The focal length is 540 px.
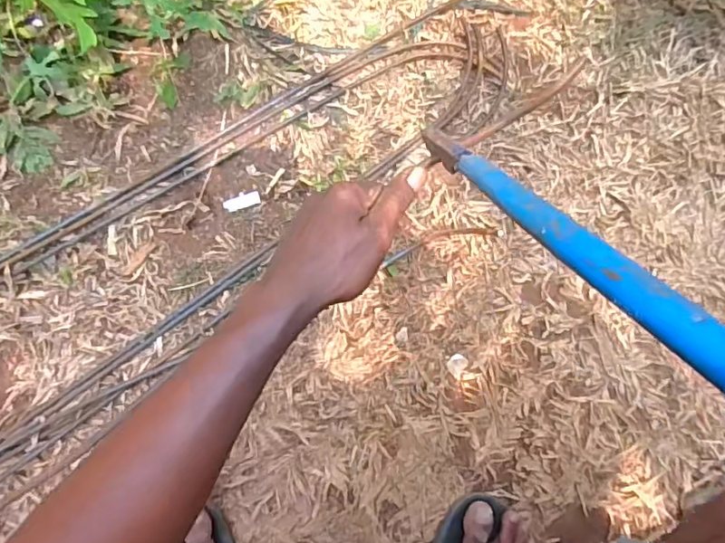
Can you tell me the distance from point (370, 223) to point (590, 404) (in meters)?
0.442

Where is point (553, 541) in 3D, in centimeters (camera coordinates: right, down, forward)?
(22.6, 31.9, 66.3)

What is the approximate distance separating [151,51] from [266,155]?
208mm

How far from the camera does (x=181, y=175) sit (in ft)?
2.342

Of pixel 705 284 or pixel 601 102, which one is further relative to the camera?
pixel 601 102

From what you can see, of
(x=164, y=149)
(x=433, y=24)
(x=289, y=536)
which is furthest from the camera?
(x=433, y=24)

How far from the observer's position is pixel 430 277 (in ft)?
2.332

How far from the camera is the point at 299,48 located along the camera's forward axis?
739 mm

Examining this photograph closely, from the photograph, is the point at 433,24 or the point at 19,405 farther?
the point at 433,24

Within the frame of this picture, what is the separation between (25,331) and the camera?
67.9 cm

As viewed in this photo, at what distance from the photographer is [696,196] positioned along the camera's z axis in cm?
73.9

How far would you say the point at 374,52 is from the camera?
0.762m

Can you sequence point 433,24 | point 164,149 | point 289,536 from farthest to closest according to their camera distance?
point 433,24, point 164,149, point 289,536

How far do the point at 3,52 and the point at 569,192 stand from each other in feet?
2.539

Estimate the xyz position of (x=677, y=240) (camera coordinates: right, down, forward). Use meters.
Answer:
(0.420, -0.044, 0.723)

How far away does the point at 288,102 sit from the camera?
73.1 centimetres

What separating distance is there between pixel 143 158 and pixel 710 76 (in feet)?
2.668

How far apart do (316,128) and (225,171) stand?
0.138m

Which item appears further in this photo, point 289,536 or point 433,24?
point 433,24

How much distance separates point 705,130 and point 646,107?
85mm

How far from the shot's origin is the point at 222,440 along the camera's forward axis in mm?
334

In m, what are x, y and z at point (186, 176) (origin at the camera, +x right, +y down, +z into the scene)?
(-0.237, -0.129, 0.715)
